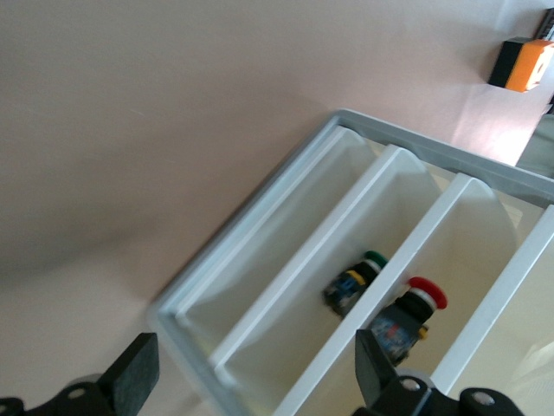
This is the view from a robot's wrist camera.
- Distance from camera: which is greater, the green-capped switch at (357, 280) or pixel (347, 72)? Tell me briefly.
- For the green-capped switch at (357, 280) versus pixel (347, 72), the deeper object is pixel (347, 72).
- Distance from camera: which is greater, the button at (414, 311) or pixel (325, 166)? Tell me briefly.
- For the button at (414, 311) versus pixel (325, 166), the deeper object is pixel (325, 166).
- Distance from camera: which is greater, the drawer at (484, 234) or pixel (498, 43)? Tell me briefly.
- For the drawer at (484, 234) versus pixel (498, 43), the deeper object is pixel (498, 43).
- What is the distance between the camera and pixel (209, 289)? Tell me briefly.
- The distance from the camera to pixel (209, 289) is 32.4 cm.
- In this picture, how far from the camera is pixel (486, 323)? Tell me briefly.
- From the viewpoint of this photo, pixel (486, 323) is 21.7 cm away.
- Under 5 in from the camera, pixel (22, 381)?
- no
